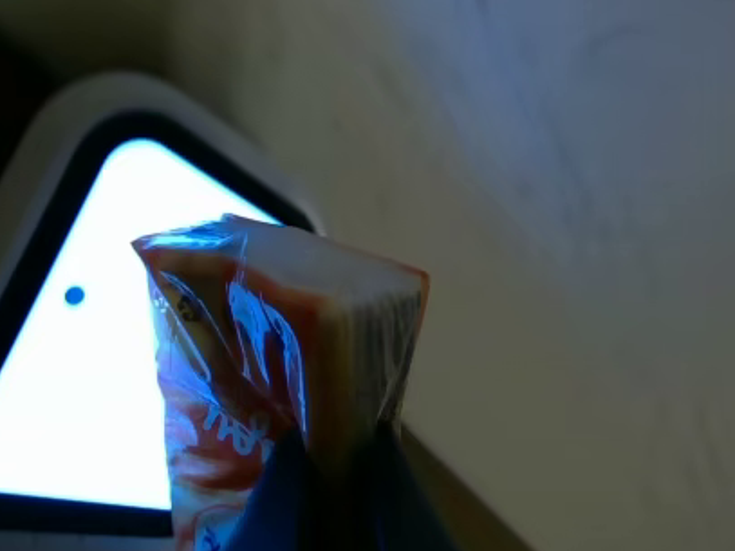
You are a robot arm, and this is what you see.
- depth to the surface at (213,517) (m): 0.117
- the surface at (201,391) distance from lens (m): 0.108
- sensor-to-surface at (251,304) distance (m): 0.092
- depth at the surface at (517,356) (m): 0.272
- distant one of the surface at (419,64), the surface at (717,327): surface at (717,327)
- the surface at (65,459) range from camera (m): 0.117
